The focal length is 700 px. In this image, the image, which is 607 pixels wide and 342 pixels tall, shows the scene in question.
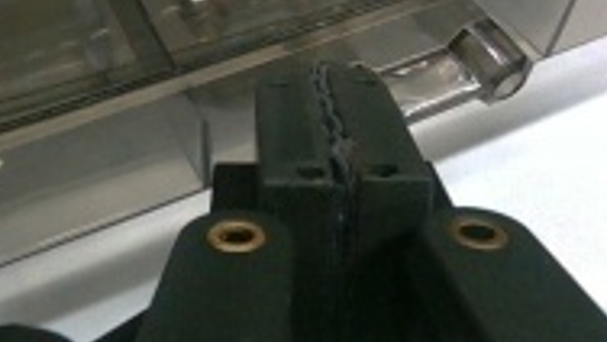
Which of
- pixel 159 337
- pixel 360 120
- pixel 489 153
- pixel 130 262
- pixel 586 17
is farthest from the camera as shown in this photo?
pixel 489 153

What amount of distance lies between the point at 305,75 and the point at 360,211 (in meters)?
0.026

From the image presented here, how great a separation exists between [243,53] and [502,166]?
0.135m

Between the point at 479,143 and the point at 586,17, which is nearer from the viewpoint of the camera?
the point at 586,17

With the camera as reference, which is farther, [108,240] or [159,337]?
[108,240]

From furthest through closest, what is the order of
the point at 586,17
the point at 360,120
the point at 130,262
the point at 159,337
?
the point at 130,262
the point at 586,17
the point at 360,120
the point at 159,337

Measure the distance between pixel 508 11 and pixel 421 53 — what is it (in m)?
0.021

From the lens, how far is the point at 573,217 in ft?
0.663

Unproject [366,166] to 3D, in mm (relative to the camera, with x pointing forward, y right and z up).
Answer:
(80, 7, 1)

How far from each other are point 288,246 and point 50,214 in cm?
4.7

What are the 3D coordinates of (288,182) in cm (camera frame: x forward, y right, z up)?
(7.7, -0.2, -0.1)

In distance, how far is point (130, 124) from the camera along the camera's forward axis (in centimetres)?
9.3

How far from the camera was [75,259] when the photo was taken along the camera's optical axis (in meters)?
0.185

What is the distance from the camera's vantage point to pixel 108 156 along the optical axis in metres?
0.097

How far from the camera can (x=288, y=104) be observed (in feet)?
0.297

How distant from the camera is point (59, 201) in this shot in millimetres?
101

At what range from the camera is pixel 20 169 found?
0.093 meters

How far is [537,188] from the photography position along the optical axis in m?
0.207

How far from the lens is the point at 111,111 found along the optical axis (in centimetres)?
9.0

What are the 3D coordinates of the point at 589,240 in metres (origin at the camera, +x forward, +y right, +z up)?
(0.197, 0.076, -0.018)
